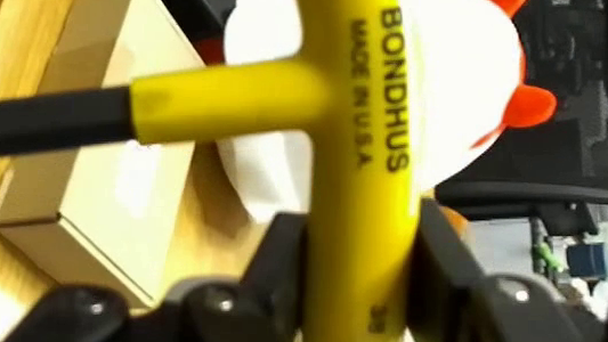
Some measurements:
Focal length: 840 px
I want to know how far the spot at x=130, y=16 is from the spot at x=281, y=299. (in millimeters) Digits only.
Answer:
335
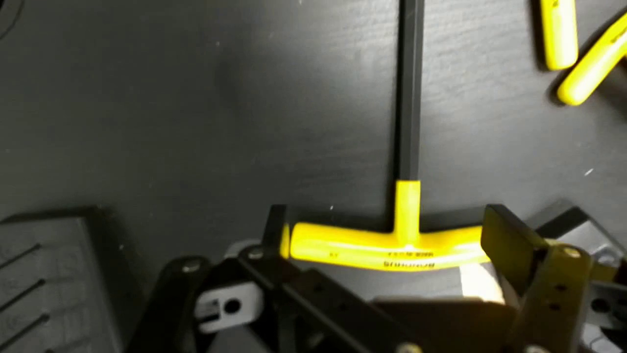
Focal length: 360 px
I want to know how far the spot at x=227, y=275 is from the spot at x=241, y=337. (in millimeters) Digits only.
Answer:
136
